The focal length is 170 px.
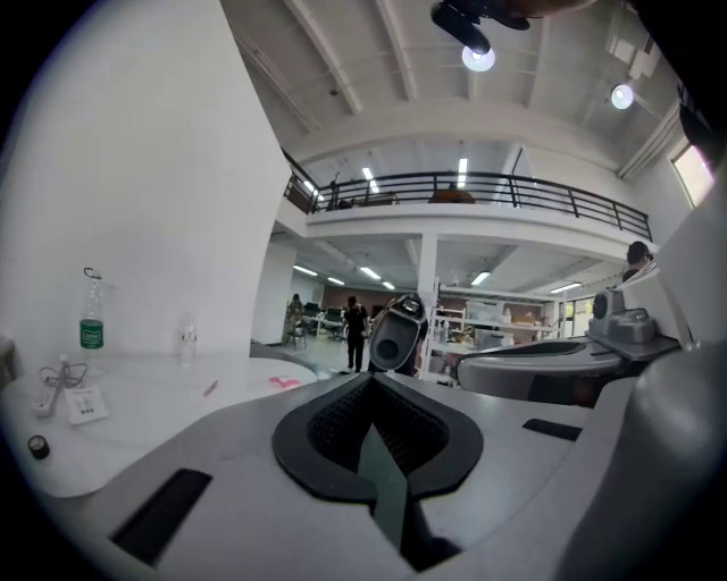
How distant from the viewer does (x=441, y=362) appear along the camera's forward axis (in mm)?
2210

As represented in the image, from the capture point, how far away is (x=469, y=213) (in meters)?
2.095

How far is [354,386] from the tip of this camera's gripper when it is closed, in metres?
0.023

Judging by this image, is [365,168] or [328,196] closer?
[328,196]

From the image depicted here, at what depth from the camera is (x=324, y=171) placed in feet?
17.466

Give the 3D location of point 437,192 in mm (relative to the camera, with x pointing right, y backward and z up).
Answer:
(1213, -2622, 1697)

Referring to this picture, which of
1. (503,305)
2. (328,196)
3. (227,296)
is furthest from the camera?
(328,196)

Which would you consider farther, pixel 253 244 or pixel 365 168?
pixel 365 168

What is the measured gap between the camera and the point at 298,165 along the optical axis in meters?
2.765

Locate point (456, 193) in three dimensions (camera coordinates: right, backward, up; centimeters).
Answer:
(152.9, -255.7, 167.8)

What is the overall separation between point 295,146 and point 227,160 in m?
5.411

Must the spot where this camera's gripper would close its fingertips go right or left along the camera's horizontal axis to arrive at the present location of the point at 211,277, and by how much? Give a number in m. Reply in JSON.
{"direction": "left", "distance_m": 0.784}

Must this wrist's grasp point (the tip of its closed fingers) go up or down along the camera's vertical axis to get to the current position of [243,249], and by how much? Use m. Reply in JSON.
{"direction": "up", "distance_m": 0.284}

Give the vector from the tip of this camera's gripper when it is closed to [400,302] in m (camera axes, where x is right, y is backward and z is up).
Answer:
(0.269, -1.334, -0.055)

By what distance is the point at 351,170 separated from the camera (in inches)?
206.04

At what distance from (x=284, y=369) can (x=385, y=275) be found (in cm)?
475.2

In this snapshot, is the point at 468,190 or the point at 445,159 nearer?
the point at 468,190

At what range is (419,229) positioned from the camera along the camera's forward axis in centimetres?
243.2

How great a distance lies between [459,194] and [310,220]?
2.802 meters

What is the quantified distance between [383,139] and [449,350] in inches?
177.02

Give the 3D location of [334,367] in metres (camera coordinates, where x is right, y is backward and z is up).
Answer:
(-0.647, -3.123, -1.505)

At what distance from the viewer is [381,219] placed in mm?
2670

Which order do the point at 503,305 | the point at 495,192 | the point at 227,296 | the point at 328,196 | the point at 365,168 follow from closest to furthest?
the point at 227,296 < the point at 503,305 < the point at 495,192 < the point at 328,196 < the point at 365,168

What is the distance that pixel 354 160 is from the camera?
4.791 metres

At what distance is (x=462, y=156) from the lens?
12.535ft

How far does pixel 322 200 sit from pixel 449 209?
110.44 inches

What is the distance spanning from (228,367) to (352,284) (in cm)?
519.8
